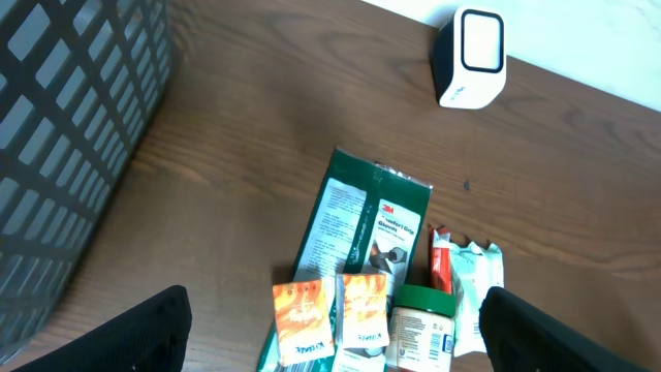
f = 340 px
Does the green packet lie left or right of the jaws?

Right.

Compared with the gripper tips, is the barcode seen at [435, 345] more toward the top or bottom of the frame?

Bottom.

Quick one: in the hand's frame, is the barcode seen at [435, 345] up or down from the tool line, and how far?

8.4 inches down.

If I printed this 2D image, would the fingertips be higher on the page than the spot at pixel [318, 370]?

Yes.

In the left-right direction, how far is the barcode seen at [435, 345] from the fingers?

4.0 inches to the right.

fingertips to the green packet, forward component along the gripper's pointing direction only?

Around 10.8 inches.

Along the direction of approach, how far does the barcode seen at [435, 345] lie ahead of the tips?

Around 6.2 inches.

